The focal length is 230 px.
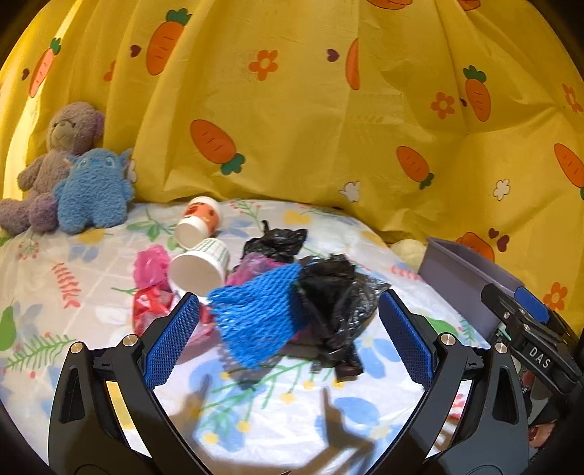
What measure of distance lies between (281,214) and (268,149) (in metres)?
0.156

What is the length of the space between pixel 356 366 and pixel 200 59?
59.9 centimetres

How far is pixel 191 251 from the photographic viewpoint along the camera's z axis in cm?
23.4

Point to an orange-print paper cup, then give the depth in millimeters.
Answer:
(199,221), 331 millimeters

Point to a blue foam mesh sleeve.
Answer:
[259, 314]

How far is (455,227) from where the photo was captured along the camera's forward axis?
569 millimetres

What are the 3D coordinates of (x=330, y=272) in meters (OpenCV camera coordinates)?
(0.033, 0.031, 0.173)

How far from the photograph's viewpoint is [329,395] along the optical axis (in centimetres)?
16.3

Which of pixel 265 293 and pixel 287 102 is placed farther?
pixel 287 102

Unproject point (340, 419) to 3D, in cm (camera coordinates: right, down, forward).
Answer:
(4.5, 16.2, 13.9)

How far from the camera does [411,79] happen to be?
442 mm

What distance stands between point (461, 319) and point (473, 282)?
65mm

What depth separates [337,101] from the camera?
0.392 m

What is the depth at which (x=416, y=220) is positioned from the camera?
0.653m

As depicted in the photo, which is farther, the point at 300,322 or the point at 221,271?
the point at 221,271

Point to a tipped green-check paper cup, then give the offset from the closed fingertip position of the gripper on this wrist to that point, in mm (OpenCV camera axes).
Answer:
(199,265), offset (-96, 0, 94)

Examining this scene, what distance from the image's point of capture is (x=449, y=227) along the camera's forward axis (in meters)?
0.593

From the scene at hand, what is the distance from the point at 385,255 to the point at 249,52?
0.558 metres

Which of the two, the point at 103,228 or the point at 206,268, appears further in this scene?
the point at 103,228

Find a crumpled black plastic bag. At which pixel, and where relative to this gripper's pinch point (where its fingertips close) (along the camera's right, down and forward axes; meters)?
(332, 292), offset (0.034, 0.012, 0.037)

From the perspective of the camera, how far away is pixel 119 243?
0.307m
